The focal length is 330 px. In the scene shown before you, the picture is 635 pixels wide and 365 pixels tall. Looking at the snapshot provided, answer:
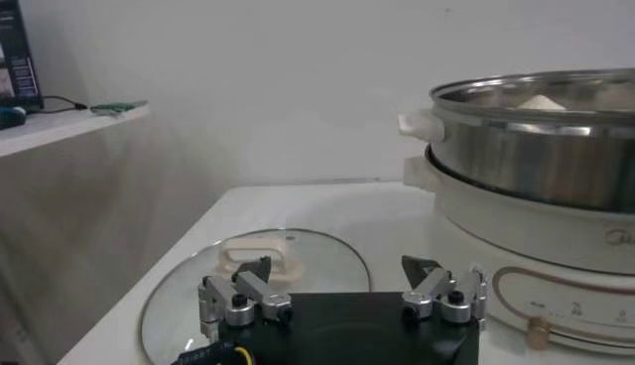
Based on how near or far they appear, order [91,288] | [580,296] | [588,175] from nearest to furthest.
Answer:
[588,175] → [580,296] → [91,288]

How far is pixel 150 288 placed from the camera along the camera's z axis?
0.434 m

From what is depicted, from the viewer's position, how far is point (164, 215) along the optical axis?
821mm

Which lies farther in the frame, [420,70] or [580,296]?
[420,70]

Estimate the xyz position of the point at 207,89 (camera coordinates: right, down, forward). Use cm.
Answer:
(-23.9, -20.3, 68.9)

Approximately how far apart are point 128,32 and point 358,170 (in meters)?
0.558

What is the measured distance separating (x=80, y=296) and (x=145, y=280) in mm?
731

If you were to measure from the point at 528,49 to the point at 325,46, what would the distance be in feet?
1.207

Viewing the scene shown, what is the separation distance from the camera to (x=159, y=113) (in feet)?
2.370

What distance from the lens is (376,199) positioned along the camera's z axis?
24.57 inches

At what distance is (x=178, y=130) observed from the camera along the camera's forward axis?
28.80 inches

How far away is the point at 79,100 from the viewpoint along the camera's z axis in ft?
2.412

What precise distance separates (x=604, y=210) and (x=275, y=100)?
0.572 m

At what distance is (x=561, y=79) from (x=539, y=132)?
0.255 metres

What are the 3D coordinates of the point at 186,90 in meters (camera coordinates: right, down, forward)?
(-0.289, -0.203, 0.696)

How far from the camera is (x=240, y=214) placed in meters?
0.615

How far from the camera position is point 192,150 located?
74.4 centimetres

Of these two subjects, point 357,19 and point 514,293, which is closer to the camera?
point 514,293

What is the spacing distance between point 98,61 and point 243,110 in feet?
1.091

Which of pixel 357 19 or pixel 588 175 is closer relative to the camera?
pixel 588 175

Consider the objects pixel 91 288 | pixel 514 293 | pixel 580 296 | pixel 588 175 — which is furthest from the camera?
pixel 91 288

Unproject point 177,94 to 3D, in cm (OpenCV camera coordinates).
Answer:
(-31.0, -19.6, 70.1)

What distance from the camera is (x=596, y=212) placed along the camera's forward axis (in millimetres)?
232
